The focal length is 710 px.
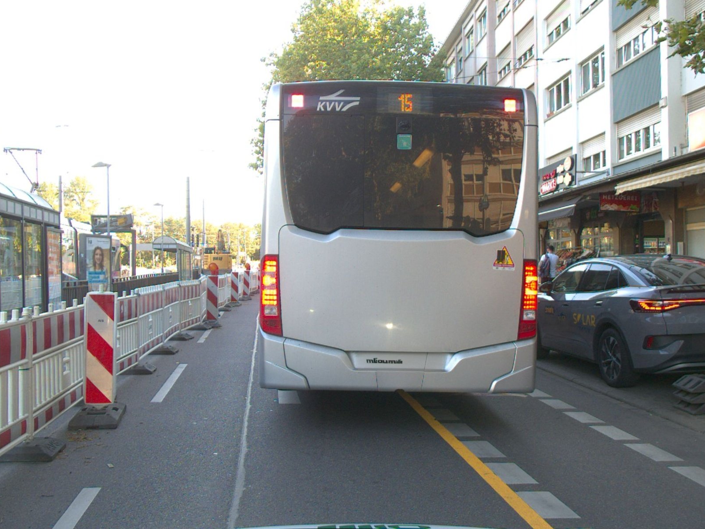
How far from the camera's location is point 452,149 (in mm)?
6251

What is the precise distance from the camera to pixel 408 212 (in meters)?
6.23

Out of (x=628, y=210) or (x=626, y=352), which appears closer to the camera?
(x=626, y=352)

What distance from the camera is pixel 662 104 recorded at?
1966 cm

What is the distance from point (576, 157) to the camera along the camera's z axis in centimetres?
2676

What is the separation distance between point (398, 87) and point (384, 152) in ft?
1.89

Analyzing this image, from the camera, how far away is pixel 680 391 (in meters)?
7.83

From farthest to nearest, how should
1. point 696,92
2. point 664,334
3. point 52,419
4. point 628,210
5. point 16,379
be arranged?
point 628,210, point 696,92, point 664,334, point 52,419, point 16,379

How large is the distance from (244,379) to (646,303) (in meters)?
5.06

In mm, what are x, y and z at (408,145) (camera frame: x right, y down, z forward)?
(491, -996, 6253)

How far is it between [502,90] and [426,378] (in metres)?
2.52

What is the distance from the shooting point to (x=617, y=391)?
28.8ft

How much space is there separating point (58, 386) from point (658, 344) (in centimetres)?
660

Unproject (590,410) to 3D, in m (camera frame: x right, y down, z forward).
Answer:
(2.56, 1.49, 7.72)

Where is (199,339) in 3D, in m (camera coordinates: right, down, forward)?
(-3.06, 1.43, 14.16)

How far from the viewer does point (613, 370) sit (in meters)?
9.22

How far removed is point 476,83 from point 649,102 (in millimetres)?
16464

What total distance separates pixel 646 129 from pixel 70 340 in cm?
2113

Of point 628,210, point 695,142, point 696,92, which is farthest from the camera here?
point 628,210

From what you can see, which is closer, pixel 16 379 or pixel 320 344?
pixel 16 379

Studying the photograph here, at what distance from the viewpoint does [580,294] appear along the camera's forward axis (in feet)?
33.5

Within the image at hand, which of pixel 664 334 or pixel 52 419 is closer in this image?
pixel 52 419

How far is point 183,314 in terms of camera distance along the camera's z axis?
14380 millimetres
